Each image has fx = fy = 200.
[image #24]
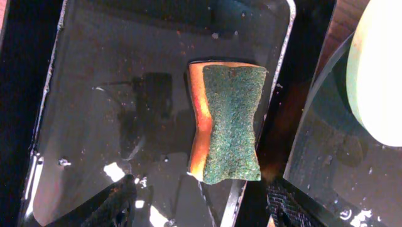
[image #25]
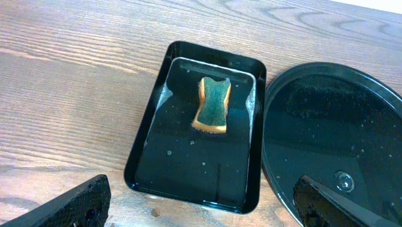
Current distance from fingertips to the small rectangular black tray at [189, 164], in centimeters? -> My estimate: 22.9 centimetres.
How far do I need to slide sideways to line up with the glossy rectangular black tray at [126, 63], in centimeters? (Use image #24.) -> 5.6 centimetres left to line up with the glossy rectangular black tray at [126, 63].
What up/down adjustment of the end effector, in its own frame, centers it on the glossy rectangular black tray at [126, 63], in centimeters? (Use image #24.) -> Target offset 3.9 centimetres up.
